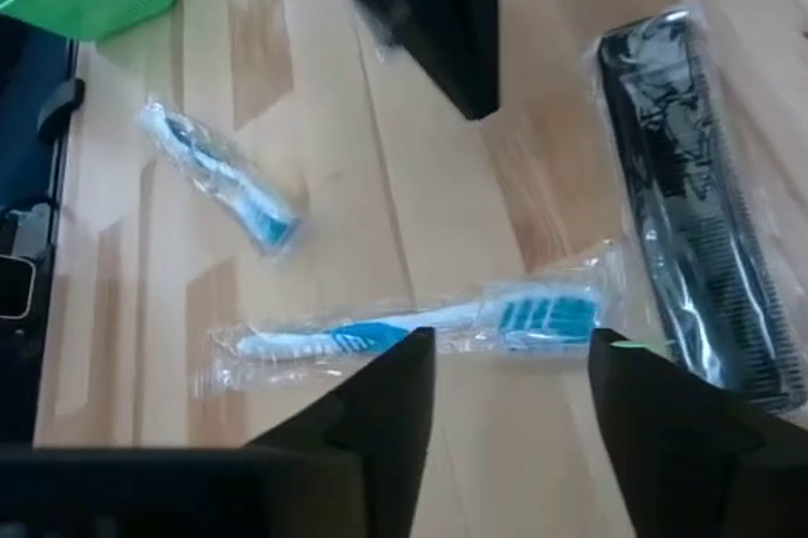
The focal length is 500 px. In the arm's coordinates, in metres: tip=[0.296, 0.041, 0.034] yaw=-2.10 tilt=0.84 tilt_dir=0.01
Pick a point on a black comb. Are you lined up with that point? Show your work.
Black comb: pixel (723, 322)
Spot straight below the gripper: (580, 371)
Error right in the image ≈ 0.039 m
Error up in the image ≈ 0.010 m
Image right, in the arm's axes = (cos(yaw), sin(yaw)) = (cos(-2.10), sin(-2.10)) = (-0.505, -0.863)
Image up, in the arm's axes = (-sin(yaw), cos(yaw)) = (0.863, -0.505)
Move = error right × image right + error up × image up = 0.039 × (-0.505, -0.863) + 0.010 × (0.863, -0.505) = (-0.011, -0.039) m
Goal = tip + move = (0.296, 0.041) + (-0.011, -0.039) = (0.285, 0.002) m
Distance to move = √((-0.011)² + (-0.039)²) = 0.041 m
Lined up (within 0.02 m)? 0.041 ≥ 0.02, so no
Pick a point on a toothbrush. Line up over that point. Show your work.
Toothbrush: pixel (538, 316)
Spot straight below the gripper: (580, 371)
Error right in the image ≈ -0.009 m
Error up in the image ≈ 0.016 m
Image right, in the arm's axes = (cos(yaw), sin(yaw)) = (cos(-2.10), sin(-2.10)) = (-0.505, -0.863)
Image up, in the arm's axes = (-sin(yaw), cos(yaw)) = (0.863, -0.505)
Move = error right × image right + error up × image up = -0.009 × (-0.505, -0.863) + 0.016 × (0.863, -0.505) = (0.018, 0.000) m
Goal = tip + move = (0.296, 0.041) + (0.018, 0.000) = (0.314, 0.041) m
Distance to move = √(0.018² + 0.000²) = 0.018 m
Lined up before moving (within 0.02 m)? 0.018 < 0.02, so yes
